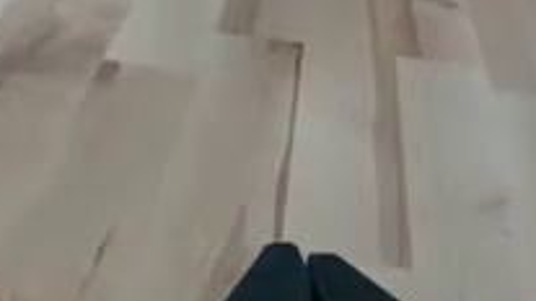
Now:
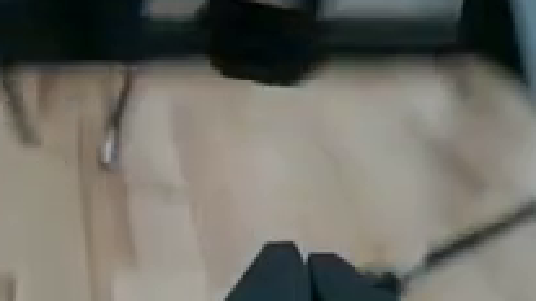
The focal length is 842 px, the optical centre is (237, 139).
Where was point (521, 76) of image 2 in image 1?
out of view
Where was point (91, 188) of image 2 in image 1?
out of view
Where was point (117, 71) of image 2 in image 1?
out of view
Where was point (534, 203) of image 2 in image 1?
out of view
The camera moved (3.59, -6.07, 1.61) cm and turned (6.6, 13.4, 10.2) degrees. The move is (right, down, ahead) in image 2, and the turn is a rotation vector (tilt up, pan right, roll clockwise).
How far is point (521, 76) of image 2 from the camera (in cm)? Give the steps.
Match in image 1: out of view, so can't triangulate
Depth by eye ≈ 67.2 cm
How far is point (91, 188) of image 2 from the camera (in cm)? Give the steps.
Match in image 1: out of view, so can't triangulate
Depth by eye ≈ 47.1 cm
